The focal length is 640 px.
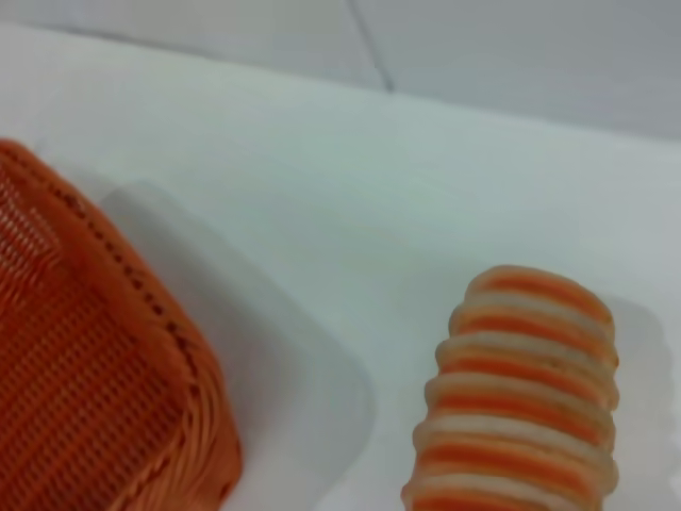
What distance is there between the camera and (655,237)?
320mm

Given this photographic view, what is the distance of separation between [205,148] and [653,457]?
34.5cm

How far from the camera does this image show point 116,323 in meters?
0.408

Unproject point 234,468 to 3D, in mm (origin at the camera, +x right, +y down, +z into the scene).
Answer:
(-56, 104, 319)

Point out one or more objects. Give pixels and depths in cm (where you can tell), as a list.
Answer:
- long bread (522, 395)
- orange basket (96, 372): 39.6 cm

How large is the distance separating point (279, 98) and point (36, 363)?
242mm

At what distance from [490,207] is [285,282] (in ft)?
0.414

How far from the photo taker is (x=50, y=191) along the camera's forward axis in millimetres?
355

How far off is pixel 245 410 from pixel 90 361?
0.116 m

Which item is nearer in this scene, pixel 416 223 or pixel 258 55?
pixel 416 223

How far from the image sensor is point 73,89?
1.904 feet

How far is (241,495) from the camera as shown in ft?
1.072

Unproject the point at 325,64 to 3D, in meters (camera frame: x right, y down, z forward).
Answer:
(-0.016, -0.137, 0.458)

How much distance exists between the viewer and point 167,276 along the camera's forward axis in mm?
419

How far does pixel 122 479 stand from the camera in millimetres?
352

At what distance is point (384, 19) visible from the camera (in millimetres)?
387

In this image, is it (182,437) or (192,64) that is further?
(192,64)

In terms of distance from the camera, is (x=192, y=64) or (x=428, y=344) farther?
(x=192, y=64)
